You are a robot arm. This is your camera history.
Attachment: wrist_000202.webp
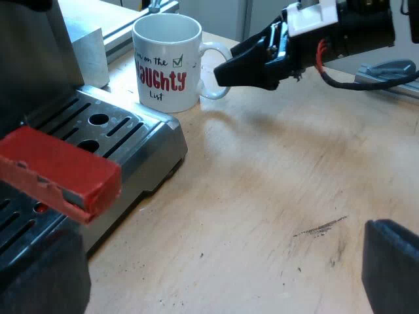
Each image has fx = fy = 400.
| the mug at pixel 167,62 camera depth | 0.45 m |
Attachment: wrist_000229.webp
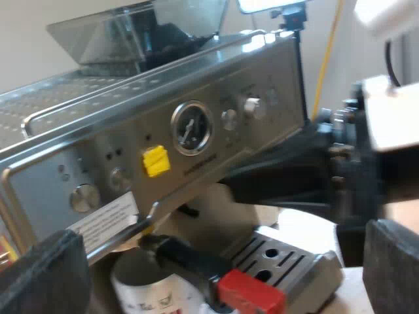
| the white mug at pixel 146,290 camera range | 0.37 m |
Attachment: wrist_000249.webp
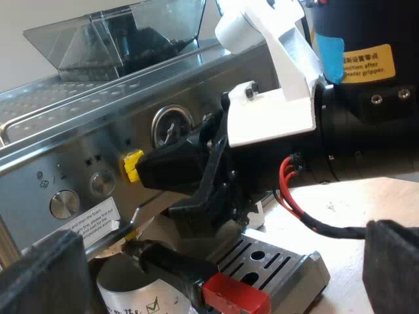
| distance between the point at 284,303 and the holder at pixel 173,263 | 0.20 m |
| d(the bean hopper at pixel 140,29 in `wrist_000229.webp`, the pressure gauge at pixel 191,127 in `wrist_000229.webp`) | 0.10 m |
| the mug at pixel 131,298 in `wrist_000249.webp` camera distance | 0.37 m |
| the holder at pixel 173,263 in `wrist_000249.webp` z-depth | 0.30 m |
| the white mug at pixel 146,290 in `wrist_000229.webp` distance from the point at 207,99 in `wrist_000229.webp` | 0.18 m |
